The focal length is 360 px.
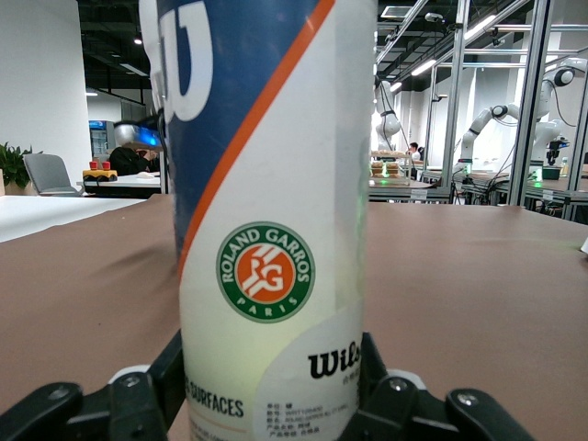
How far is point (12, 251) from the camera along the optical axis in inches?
21.11

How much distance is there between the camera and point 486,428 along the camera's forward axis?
9.2cm

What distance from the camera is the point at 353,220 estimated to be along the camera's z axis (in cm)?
10.6

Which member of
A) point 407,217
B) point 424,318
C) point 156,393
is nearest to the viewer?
point 156,393

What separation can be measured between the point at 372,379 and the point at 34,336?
30.4 cm

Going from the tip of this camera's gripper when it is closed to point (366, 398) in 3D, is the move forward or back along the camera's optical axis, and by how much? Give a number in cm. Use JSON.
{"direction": "back", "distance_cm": 4.2}

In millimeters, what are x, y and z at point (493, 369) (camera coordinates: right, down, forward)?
(148, 109, 266)

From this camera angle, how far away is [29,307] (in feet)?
1.146

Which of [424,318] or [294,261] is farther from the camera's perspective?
[424,318]

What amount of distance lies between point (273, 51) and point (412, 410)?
0.105m

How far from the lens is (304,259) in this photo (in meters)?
0.100

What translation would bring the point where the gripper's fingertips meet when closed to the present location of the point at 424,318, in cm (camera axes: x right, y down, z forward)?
(13.6, 3.0, 18.4)

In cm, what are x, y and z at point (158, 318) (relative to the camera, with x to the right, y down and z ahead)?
(-13.0, 8.8, 33.3)

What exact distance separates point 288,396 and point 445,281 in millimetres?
397

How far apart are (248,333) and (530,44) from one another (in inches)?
55.06

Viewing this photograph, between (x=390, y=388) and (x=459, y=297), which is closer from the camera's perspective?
(x=390, y=388)

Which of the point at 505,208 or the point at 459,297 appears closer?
the point at 459,297

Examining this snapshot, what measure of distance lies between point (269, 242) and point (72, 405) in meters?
0.074

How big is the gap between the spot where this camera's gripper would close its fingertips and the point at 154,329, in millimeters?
191

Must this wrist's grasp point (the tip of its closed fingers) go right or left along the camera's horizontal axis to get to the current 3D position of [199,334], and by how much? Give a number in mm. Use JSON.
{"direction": "left", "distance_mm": 20}

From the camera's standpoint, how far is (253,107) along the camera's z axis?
3.59 inches

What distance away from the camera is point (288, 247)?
0.099 metres

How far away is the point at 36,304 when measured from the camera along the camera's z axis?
0.357 metres

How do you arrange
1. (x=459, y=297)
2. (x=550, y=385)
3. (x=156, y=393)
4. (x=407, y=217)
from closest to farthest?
(x=156, y=393)
(x=550, y=385)
(x=459, y=297)
(x=407, y=217)

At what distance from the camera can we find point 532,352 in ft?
0.956

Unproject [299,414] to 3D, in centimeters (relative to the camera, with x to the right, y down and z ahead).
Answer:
(0.1, 5.8, 10.8)
